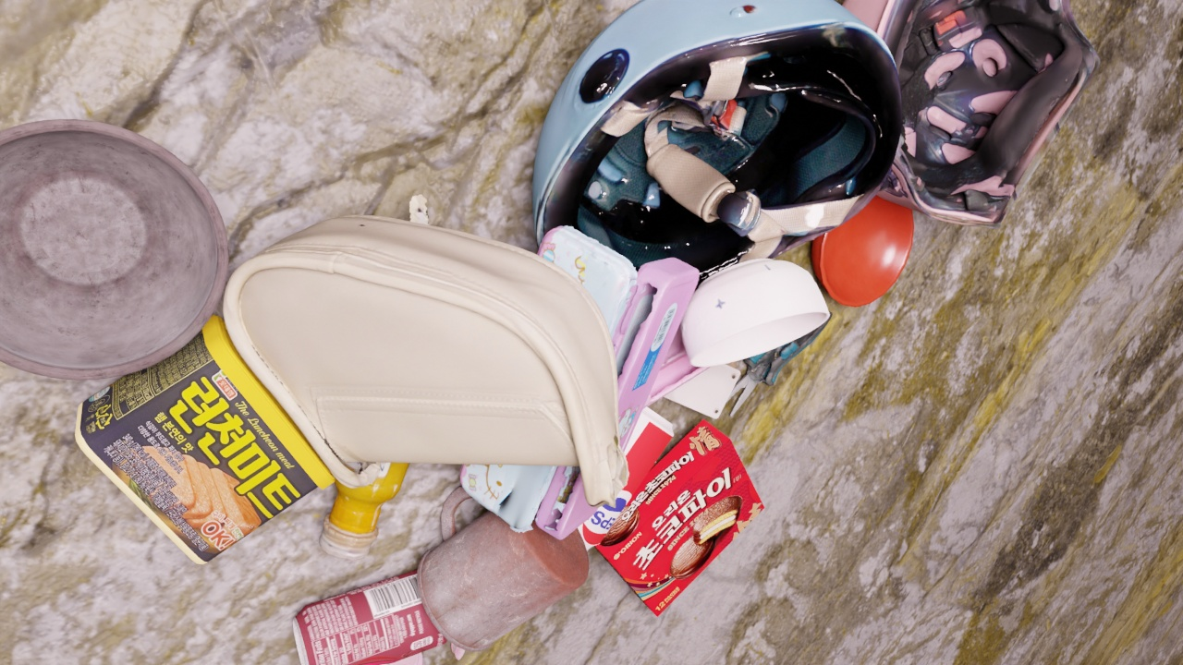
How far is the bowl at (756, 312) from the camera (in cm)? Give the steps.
Opposite edges: (681, 338), (819, 287)
True size ≈ 10.6 cm
Apparent size = √((819 − 681)² + (338 − 287)²) = 147 px
Focal length ≈ 850 px
Depth = focal length × true size ÷ apparent size = 850 × 10.6 ÷ 147 = 61.3 cm
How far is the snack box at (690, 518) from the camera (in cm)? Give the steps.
Opposite edges: (740, 456), (621, 577)
True size ≈ 16.0 cm
Apparent size = √((740 − 621)² + (577 − 456)²) = 170 px
Depth = focal length × true size ÷ apparent size = 850 × 16.0 ÷ 170 = 80.0 cm
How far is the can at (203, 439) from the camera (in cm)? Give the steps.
Opposite edges: (125, 375), (241, 539)
True size ≈ 13.2 cm
Apparent size = √((241 − 125)² + (539 − 375)²) = 201 px
Depth = focal length × true size ÷ apparent size = 850 × 13.2 ÷ 201 = 55.8 cm
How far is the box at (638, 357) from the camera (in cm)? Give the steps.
Opposite edges: (621, 254), (524, 531)
True size ≈ 20.6 cm
Apparent size = √((621 − 524)² + (531 − 254)²) = 293 px
Depth = focal length × true size ÷ apparent size = 850 × 20.6 ÷ 293 = 59.8 cm
